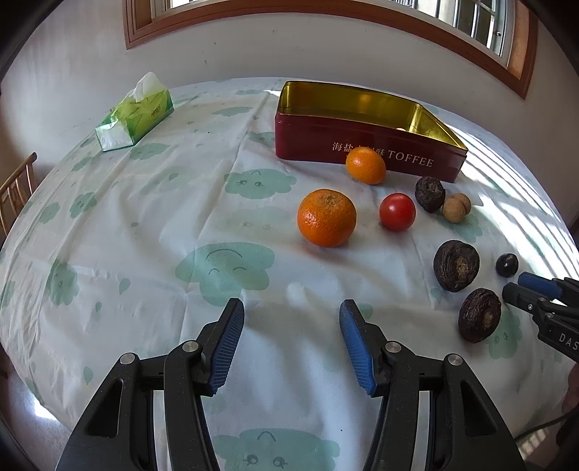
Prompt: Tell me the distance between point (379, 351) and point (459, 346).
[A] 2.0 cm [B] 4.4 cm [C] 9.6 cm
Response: [C] 9.6 cm

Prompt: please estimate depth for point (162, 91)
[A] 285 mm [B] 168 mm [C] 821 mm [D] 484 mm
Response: [A] 285 mm

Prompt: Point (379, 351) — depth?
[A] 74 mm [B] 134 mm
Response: [A] 74 mm

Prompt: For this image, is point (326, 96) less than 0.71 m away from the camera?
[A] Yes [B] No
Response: [A] Yes

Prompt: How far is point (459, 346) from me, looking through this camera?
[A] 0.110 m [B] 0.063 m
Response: [A] 0.110 m

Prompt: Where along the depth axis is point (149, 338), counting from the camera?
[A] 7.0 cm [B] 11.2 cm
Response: [B] 11.2 cm

